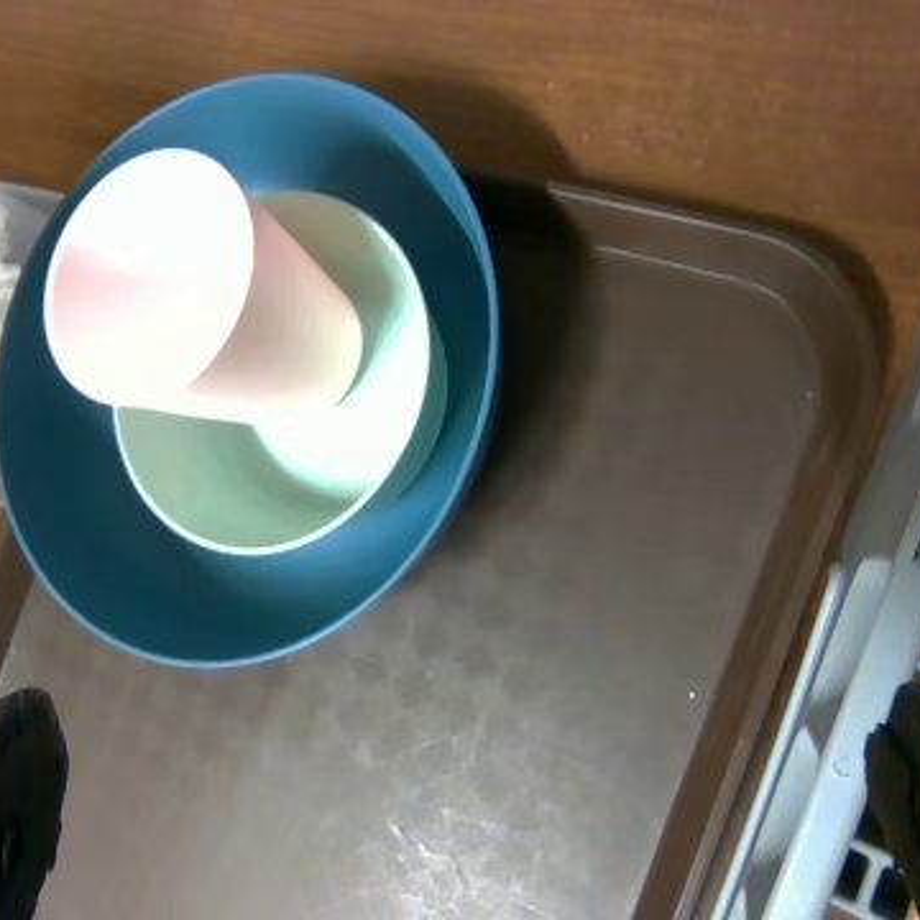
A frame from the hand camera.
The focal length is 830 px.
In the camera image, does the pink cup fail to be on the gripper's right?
yes
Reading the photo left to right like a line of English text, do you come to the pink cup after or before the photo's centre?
before
